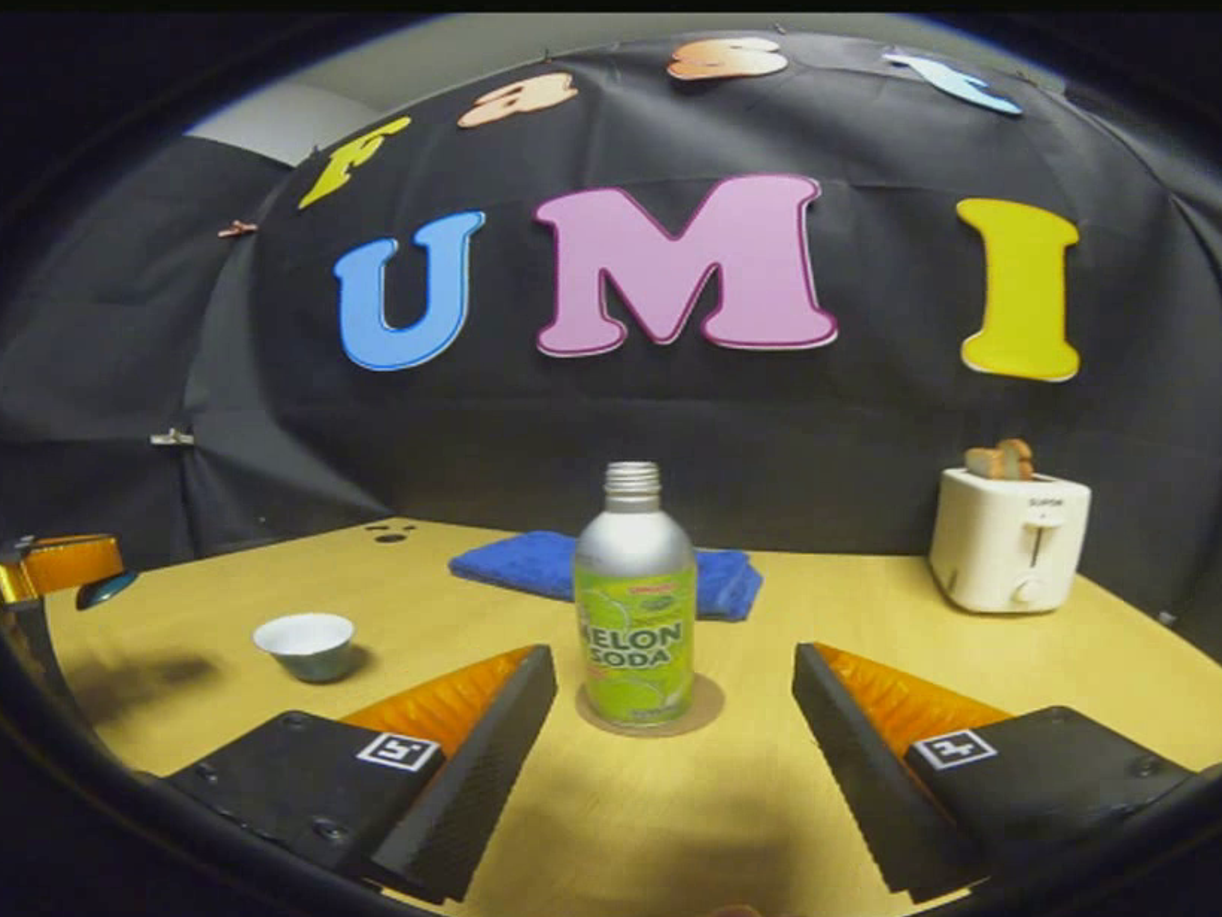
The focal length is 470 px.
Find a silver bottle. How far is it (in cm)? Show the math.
Location: (635, 613)
Edge pixels: (573, 590), (696, 595)
Span in the image = √((696 - 573)² + (595 - 590)²) = 123 px
Real span ≈ 7.3 cm
Depth = focal length · real span / span in the image = 470 · 7.3 / 123 = 27.9 cm
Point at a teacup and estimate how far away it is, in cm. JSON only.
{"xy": [303, 641], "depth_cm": 29.4}
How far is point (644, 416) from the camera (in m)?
0.610
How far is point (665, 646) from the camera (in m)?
0.265
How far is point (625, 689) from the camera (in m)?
0.265
